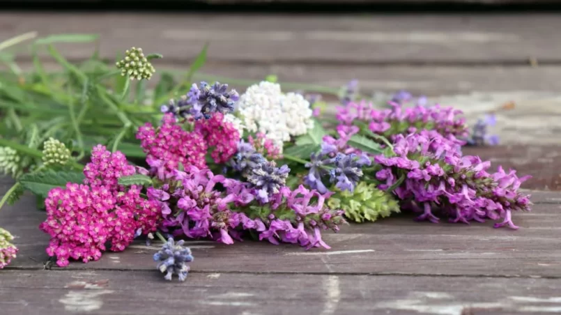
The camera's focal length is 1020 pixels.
The estimated width of the green unopened flower bud located at <364, 203> is 16 millimetres.
The physical length of the white floret located at <274, 112> comes to roughly 34 millimetres.
